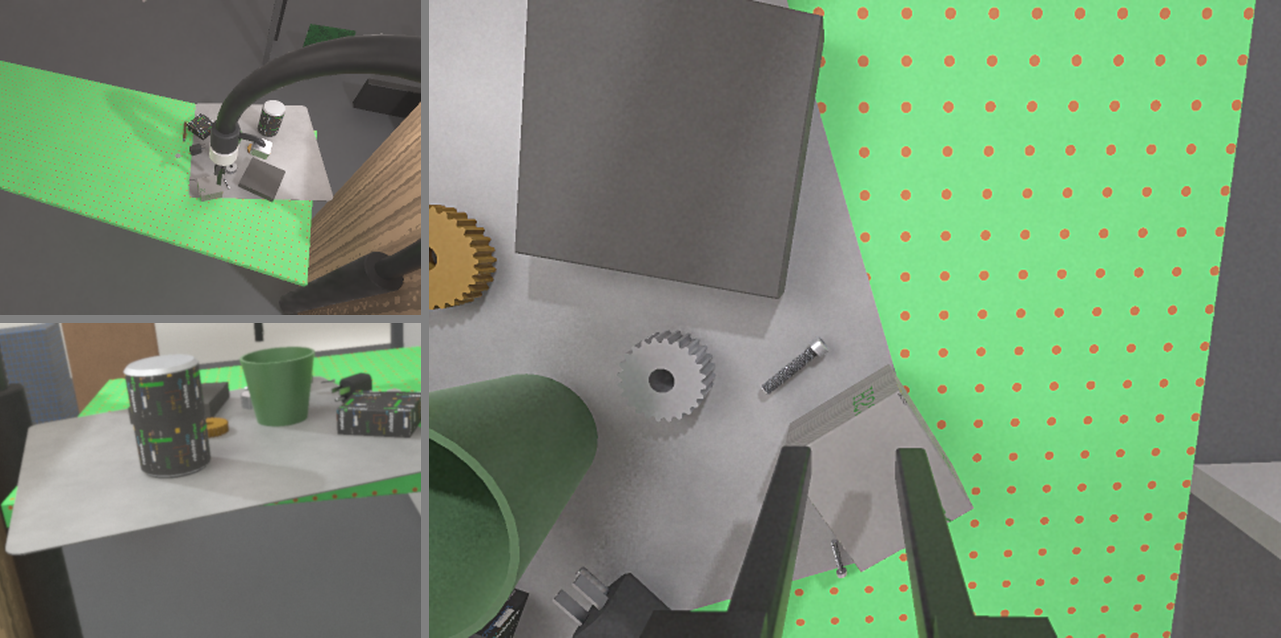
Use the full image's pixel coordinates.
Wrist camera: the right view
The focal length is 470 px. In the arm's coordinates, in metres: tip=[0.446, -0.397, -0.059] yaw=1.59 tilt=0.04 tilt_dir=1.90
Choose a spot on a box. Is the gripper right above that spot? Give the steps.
Box: pixel (867, 465)
Where the gripper would land: (849, 422)
Error right in the picture ≈ 0.007 m
Error up in the picture ≈ -0.019 m
Picture right, in the arm's axes = (cos(yaw), sin(yaw)) = (cos(1.59), sin(1.59)) = (-0.019, 1.000)
Picture up, in the arm's axes = (-sin(yaw), cos(yaw)) = (-1.000, -0.019)
Move = error right × picture right + error up × picture up = 0.007 × (-0.019, 1.000) + (-0.019) × (-1.000, -0.019) = (0.019, 0.007) m
Target = tip + move = (0.446, -0.397) + (0.019, 0.007) = (0.465, -0.390) m
Length of the move = √(0.019² + 0.007²) = 0.02025 m
Lined up (within 0.02 m)? 0.02025 ≥ 0.02, so no
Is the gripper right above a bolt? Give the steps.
Bolt: pixel (796, 365)
Where the gripper would land: (849, 422)
Error right in the picture ≈ -0.025 m
Error up in the picture ≈ 0.014 m
Picture right, in the arm's axes = (cos(yaw), sin(yaw)) = (cos(1.59), sin(1.59)) = (-0.019, 1.000)
Picture up, in the arm's axes = (-sin(yaw), cos(yaw)) = (-1.000, -0.019)
Move = error right × picture right + error up × picture up = -0.025 × (-0.019, 1.000) + 0.014 × (-1.000, -0.019) = (-0.014, -0.025) m
Target = tip + move = (0.446, -0.397) + (-0.014, -0.025) = (0.432, -0.422) m
Length of the move = √((-0.014)² + (-0.025)²) = 0.029 m
Lined up (within 0.02 m)? 0.029 ≥ 0.02, so no
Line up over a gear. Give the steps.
Gear: pixel (657, 386)
Where the gripper would land: (849, 422)
Error right in the picture ≈ -0.087 m
Error up in the picture ≈ 0.006 m
Picture right, in the arm's axes = (cos(yaw), sin(yaw)) = (cos(1.59), sin(1.59)) = (-0.019, 1.000)
Picture up, in the arm's axes = (-sin(yaw), cos(yaw)) = (-1.000, -0.019)
Move = error right × picture right + error up × picture up = -0.087 × (-0.019, 1.000) + 0.006 × (-1.000, -0.019) = (-0.004, -0.087) m
Target = tip + move = (0.446, -0.397) + (-0.004, -0.087) = (0.442, -0.484) m
Length of the move = √((-0.004)² + (-0.087)²) = 0.087 m
Lined up before moving (within 0.02 m)? 0.087 ≥ 0.02, so no
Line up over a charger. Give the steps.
Charger: pixel (614, 606)
Where the gripper would land: (849, 422)
Error right in the picture ≈ -0.109 m
Error up in the picture ≈ -0.098 m
Picture right, in the arm's axes = (cos(yaw), sin(yaw)) = (cos(1.59), sin(1.59)) = (-0.019, 1.000)
Picture up, in the arm's axes = (-sin(yaw), cos(yaw)) = (-1.000, -0.019)
Move = error right × picture right + error up × picture up = -0.109 × (-0.019, 1.000) + (-0.098) × (-1.000, -0.019) = (0.100, -0.107) m
Target = tip + move = (0.446, -0.397) + (0.100, -0.107) = (0.546, -0.504) m
Length of the move = √(0.100² + (-0.107)²) = 0.146 m
Lined up before moving (within 0.02 m)? 0.146 ≥ 0.02, so no
